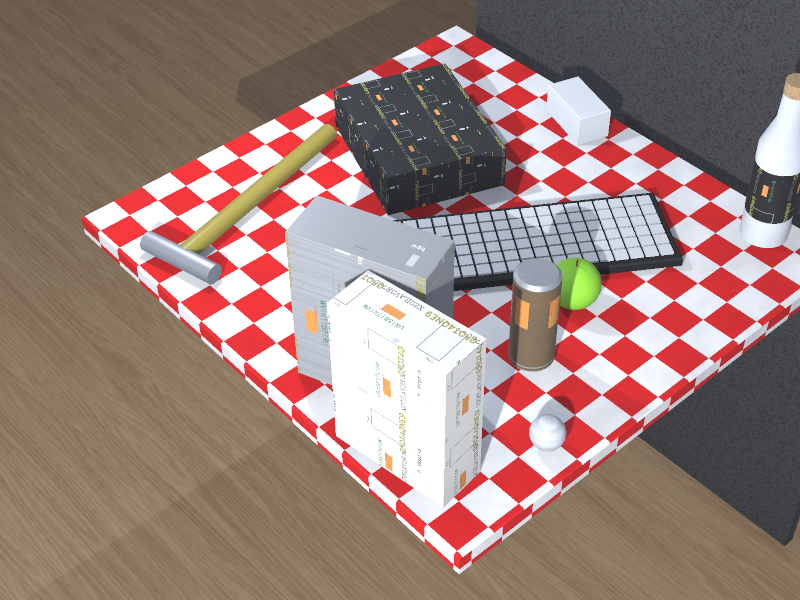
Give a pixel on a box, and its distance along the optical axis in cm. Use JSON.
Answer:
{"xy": [419, 138], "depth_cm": 174.7}

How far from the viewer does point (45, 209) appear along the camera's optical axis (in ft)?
9.025

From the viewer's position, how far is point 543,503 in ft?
4.671

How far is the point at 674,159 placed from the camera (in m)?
1.809

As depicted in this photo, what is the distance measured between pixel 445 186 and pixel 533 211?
0.119m

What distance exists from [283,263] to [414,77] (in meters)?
0.353

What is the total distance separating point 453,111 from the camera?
1.788 metres

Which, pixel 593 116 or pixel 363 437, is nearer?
pixel 363 437

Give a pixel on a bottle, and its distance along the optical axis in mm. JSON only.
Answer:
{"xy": [775, 175], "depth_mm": 1602}

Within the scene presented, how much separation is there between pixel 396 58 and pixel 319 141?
0.250 m

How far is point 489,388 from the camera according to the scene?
151.7 cm

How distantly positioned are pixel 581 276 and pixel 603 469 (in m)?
0.764

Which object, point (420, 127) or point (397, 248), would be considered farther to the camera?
point (420, 127)

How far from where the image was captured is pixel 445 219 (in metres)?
1.700

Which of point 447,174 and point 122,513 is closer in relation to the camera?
point 447,174

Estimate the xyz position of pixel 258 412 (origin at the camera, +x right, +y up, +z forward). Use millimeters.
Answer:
(-247, -197, 2352)

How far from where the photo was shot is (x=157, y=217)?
1736mm

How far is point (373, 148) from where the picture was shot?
5.684 feet

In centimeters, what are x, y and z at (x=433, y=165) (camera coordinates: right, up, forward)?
(4.2, 17.1, 170.6)
